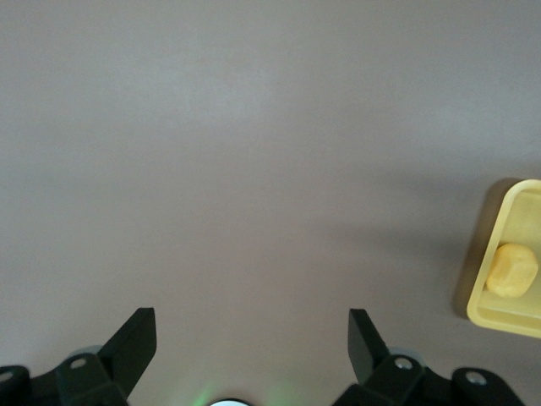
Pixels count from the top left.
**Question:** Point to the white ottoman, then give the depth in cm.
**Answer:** White ottoman not found.

**Question:** Point to the potato.
**Answer:** <512, 269>

